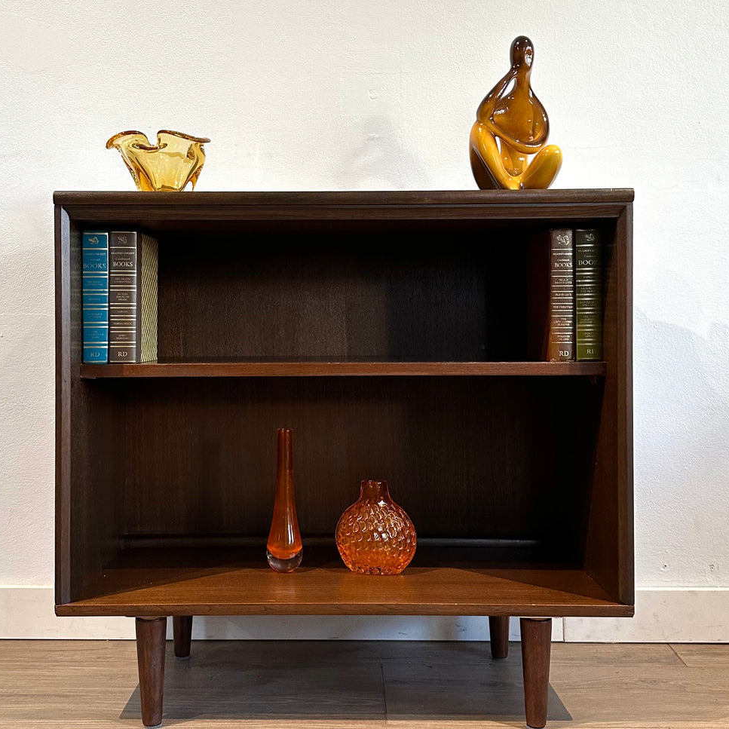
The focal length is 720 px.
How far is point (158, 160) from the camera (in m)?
1.19
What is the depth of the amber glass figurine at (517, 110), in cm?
117.9
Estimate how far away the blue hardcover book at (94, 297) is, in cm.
113.6
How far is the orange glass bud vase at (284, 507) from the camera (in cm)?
123.0
